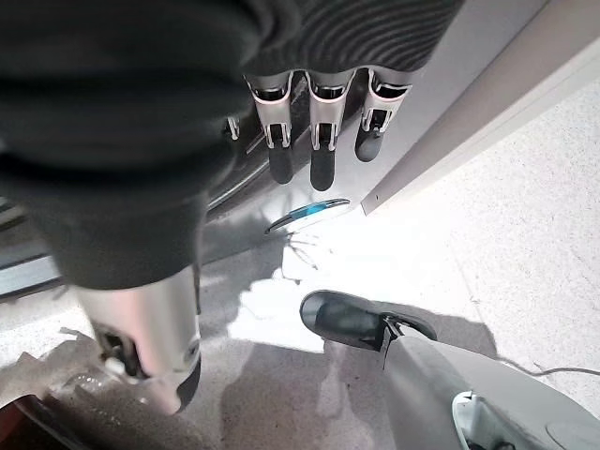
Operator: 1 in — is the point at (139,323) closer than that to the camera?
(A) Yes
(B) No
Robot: B
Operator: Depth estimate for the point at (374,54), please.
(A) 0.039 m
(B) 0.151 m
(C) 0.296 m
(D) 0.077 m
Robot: D
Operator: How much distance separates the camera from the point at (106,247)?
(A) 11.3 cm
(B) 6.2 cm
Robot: B
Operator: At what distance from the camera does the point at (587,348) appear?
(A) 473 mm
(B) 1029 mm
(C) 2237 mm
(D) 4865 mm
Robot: A
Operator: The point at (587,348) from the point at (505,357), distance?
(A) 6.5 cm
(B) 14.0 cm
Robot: B
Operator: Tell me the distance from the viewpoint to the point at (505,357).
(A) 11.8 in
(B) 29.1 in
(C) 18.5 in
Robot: C
